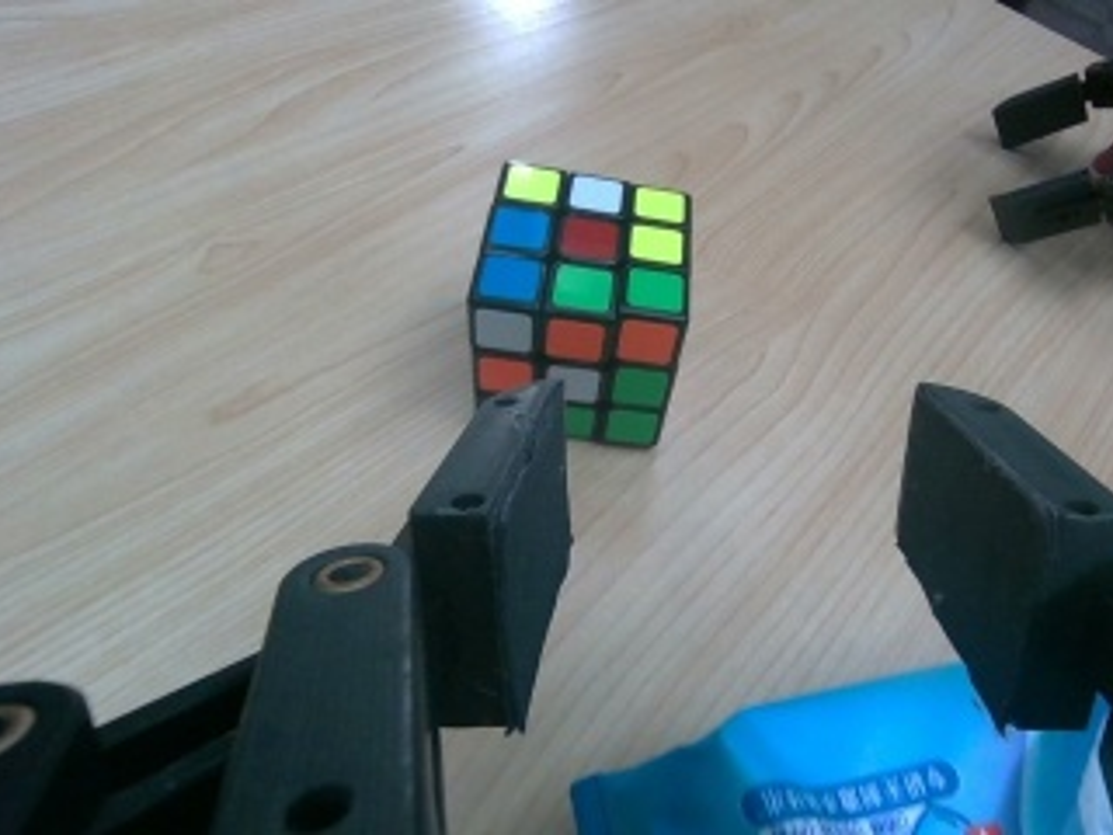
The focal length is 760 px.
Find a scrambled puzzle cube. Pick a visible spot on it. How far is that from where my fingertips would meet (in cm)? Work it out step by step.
Where the fingertips would meet: at (732, 468), depth ≈ 11.4 cm
Scrambled puzzle cube: at (579, 293), depth ≈ 19.3 cm
Forward = object depth - fingertip depth = 19.3 - 11.4 = 7.9 cm
Right of the fingertips ≈ -3.2 cm
Down from the fingertips ≈ -3.9 cm
Total distance = √(forward² + right² + down²) = √(7.9² + (-3.2)² + (-3.9)²) = 9.4 cm
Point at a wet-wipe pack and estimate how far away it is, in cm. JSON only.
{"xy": [881, 756], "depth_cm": 13.0}
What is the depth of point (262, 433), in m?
0.217
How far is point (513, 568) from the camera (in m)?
0.079
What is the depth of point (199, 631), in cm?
18.3
